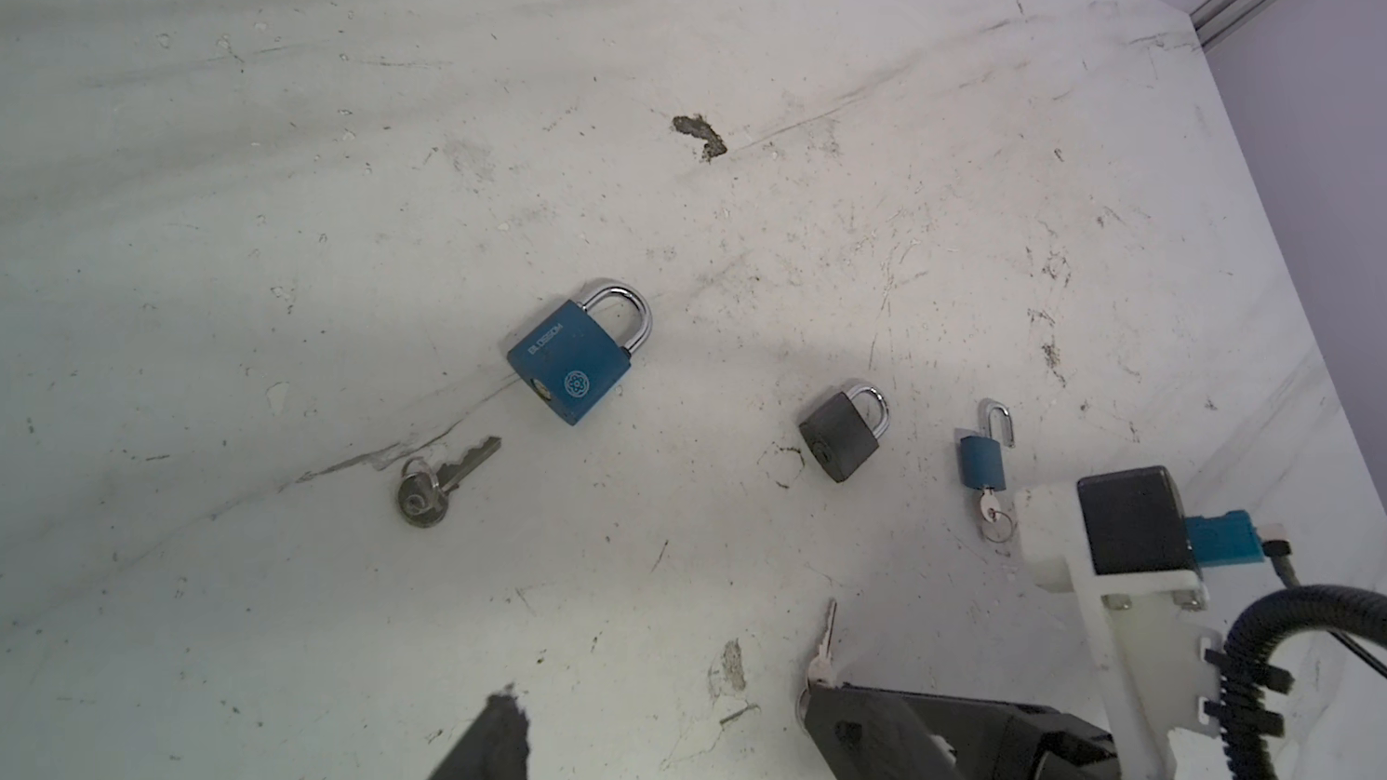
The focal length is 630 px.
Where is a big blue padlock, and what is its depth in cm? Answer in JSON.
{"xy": [567, 360], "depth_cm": 25.4}
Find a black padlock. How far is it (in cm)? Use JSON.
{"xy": [841, 438], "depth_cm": 29.8}
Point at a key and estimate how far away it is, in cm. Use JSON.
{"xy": [425, 489], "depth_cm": 23.0}
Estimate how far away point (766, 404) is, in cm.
30.1
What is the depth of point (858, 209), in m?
0.37
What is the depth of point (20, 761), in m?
0.17
